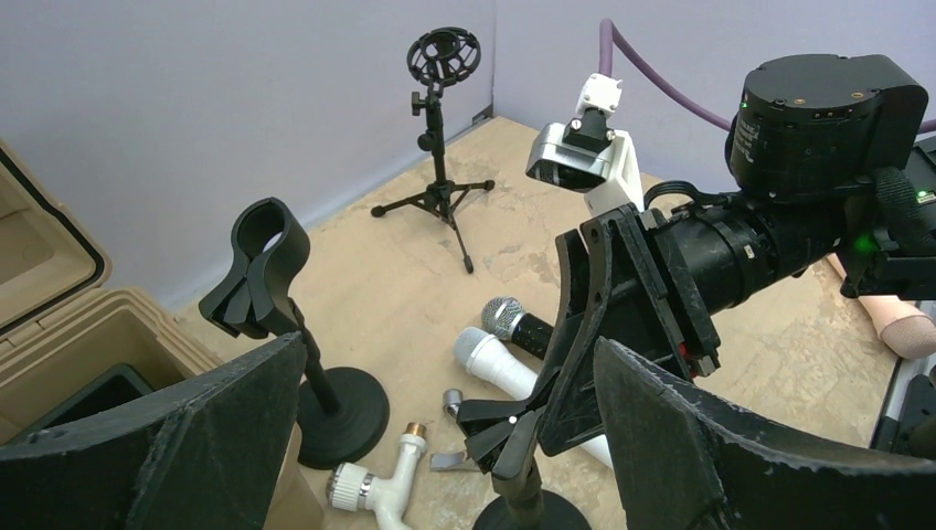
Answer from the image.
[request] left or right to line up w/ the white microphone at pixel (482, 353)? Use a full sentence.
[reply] Horizontally, the white microphone at pixel (482, 353) is offset from the gripper to the right.
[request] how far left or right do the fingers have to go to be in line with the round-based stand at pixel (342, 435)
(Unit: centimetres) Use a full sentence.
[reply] The left/right displacement of the round-based stand at pixel (342, 435) relative to the tool tip is 12.2cm to the left.
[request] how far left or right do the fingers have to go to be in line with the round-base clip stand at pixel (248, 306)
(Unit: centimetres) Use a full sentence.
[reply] The left/right displacement of the round-base clip stand at pixel (248, 306) relative to the tool tip is 14.0cm to the left.
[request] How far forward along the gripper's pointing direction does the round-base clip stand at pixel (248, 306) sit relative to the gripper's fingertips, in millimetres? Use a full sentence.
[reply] Along the gripper's pointing direction, the round-base clip stand at pixel (248, 306) lies ahead of the fingertips by 108mm.
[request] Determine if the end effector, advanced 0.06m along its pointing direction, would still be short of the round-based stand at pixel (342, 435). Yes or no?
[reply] Yes.
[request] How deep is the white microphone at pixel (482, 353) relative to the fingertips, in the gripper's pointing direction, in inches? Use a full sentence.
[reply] Ignoring sideways offset, the white microphone at pixel (482, 353) is ahead of the fingertips along the gripper's axis by 7.2in.
